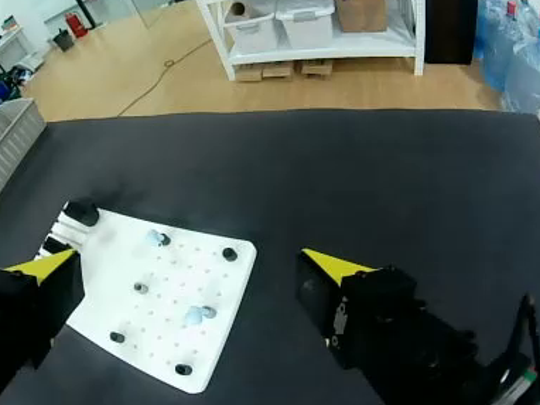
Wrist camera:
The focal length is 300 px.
1. What's the camera's distance to the point at <276, 347>?
~24.1 cm
2. what is distance of the point at <300, 57> to the camera
~148.8 cm
3. Which is farther from the spot the photo was taken from, the point at <123, 265> or the point at <170, 116>?
The point at <170, 116>
4. At what distance from the camera does the point at <280, 214> appear?
~31.1 cm
5. As seen in the photo, which lies farther from the camera: the point at <212, 398> or the point at <171, 40>?
The point at <171, 40>
